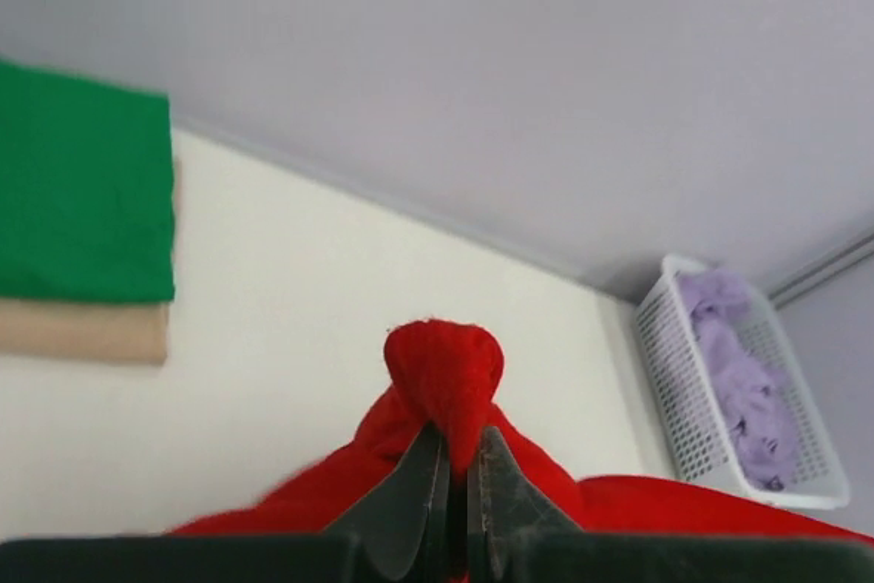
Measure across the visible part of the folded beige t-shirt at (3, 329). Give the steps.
True size ≈ 3.8 cm
Edge pixels: (3, 352), (5, 298)
Apparent size = √((5 - 3)² + (352 - 298)²) = 54 px
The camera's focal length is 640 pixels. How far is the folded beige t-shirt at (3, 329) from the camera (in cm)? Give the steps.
Distance from the camera = focal length · true size / apparent size = 640 · 3.8 / 54 = 45.0 cm
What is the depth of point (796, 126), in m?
0.728
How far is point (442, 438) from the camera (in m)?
0.132
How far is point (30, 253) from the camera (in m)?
0.434
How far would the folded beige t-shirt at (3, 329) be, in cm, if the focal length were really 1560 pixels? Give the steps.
Distance from the camera = focal length · true size / apparent size = 1560 · 3.8 / 54 = 109.8 cm
